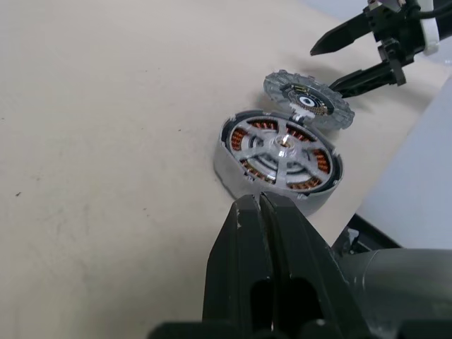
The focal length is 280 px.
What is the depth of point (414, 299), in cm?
31.0
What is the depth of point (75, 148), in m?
0.181
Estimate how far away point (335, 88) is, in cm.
30.5
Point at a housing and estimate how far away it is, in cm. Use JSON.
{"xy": [233, 166], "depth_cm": 17.9}
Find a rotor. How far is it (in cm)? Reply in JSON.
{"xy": [284, 150], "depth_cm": 20.0}
